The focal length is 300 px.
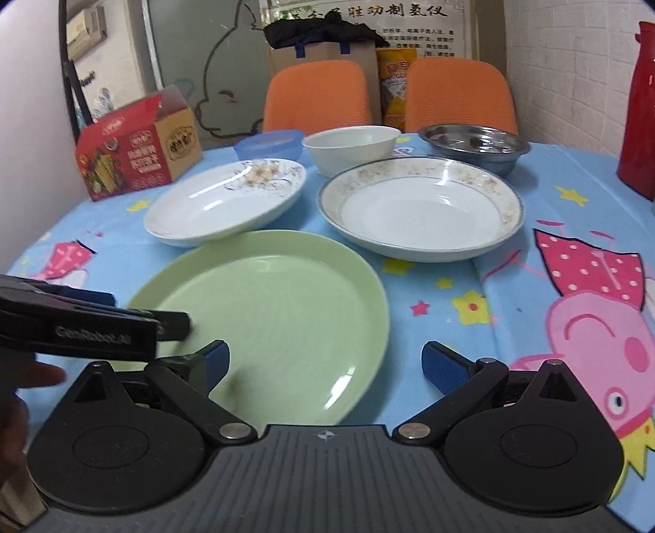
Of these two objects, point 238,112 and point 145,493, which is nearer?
point 145,493

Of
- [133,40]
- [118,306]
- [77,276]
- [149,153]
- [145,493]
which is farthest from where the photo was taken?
[133,40]

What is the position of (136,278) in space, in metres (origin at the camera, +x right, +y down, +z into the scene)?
(-0.180, 0.011, 0.249)

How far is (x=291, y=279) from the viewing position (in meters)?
0.219

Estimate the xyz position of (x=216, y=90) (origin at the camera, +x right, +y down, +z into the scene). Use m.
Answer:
(-0.597, -0.944, 1.369)

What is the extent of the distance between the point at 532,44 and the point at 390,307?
1.179 meters

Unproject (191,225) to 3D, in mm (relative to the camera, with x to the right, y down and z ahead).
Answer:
(-150, -46, 312)

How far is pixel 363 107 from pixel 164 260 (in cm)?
76.7

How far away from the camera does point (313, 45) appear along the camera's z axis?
0.975m

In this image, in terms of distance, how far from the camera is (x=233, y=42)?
3.882 ft

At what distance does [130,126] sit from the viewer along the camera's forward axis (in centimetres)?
39.1

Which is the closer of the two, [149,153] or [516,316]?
[516,316]

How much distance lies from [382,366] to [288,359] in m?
0.052

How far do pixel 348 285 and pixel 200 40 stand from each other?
1703 mm

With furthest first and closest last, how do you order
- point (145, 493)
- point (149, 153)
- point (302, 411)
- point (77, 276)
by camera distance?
point (149, 153) > point (77, 276) > point (302, 411) > point (145, 493)

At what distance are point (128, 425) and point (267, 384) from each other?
4.29 inches

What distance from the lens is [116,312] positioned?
0.357 ft

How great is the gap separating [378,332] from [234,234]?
146 millimetres

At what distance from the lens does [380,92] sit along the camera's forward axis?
3.635 ft

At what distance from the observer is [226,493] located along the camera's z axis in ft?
0.124

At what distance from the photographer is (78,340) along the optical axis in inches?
3.30

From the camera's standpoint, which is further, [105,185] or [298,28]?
[298,28]

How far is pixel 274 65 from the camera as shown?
3.585 feet
